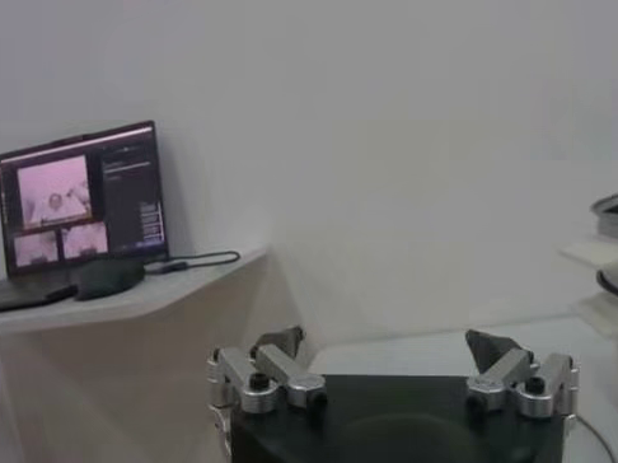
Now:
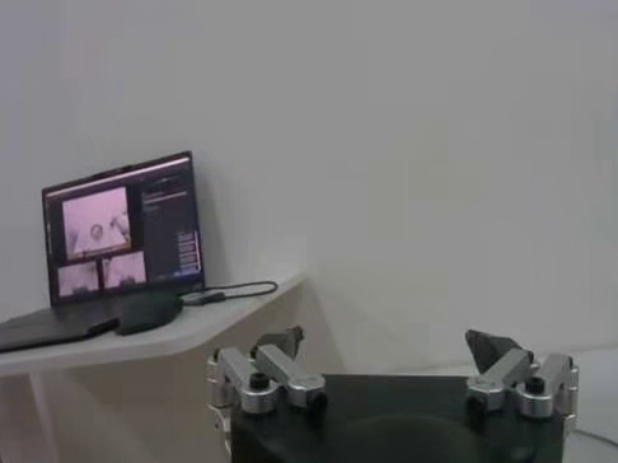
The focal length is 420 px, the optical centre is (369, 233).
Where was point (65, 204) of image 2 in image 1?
[21, 172]
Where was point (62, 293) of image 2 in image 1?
[20, 263]
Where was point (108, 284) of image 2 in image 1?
[68, 254]
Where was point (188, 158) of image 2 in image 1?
[151, 127]
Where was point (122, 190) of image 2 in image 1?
[82, 158]
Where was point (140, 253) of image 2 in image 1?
[101, 224]
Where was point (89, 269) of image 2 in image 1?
[48, 239]
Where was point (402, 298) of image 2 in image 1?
[364, 270]
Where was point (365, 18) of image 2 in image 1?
out of view
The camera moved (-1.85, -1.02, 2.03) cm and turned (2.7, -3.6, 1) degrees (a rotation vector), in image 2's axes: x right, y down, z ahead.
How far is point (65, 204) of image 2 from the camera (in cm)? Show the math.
In image 1: (21, 172)
Lens distortion: small
Without the rotation = (21, 172) rotated by (-2.7, 3.6, -1) degrees = (64, 200)
Shift in y = 200 - 204 = -4 px, too small to triangulate
Estimated depth ≈ 83.9 cm
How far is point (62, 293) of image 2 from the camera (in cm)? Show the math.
In image 1: (20, 263)
Lens distortion: small
Without the rotation = (20, 263) rotated by (-2.7, 3.6, -1) degrees = (62, 287)
Shift in y = 287 - 293 = -6 px, too small to triangulate
Estimated depth ≈ 82.9 cm
